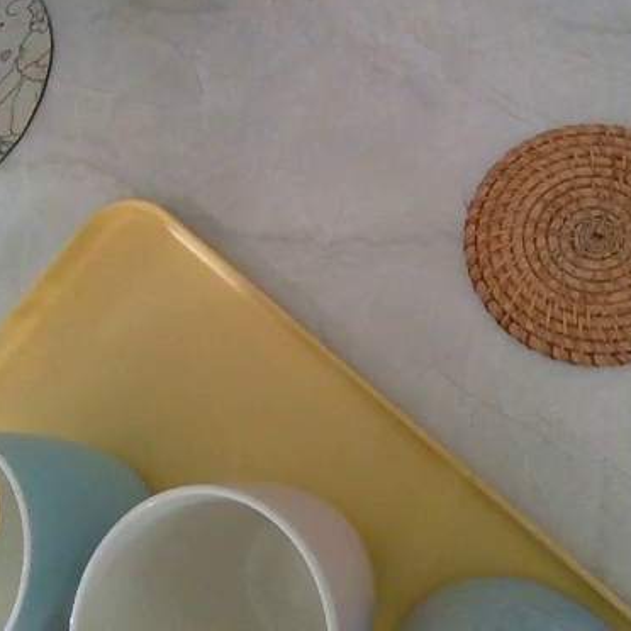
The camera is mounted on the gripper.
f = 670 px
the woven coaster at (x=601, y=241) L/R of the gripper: Right
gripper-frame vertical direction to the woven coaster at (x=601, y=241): Down
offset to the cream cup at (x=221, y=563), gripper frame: Left by 1.5 inches, down by 6.4 inches, forward by 4.2 inches
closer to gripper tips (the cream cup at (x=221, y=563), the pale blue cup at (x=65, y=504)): The pale blue cup
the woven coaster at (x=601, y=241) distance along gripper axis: 7.2 inches
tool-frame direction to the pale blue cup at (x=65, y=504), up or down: Down
